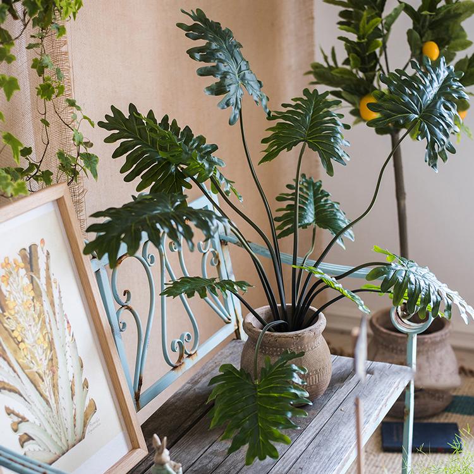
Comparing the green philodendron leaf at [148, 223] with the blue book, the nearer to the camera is the green philodendron leaf.
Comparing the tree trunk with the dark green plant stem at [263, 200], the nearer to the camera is the dark green plant stem.
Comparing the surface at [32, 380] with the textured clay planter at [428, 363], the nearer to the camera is the surface at [32, 380].
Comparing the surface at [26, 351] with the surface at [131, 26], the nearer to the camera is the surface at [26, 351].
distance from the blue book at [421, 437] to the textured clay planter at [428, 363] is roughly nineteen centimetres
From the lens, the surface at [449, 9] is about two hundred forty-eight centimetres away.
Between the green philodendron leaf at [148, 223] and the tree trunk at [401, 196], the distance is one hundred twenty centimetres.
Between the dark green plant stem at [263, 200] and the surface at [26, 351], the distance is fifty-eight centimetres.
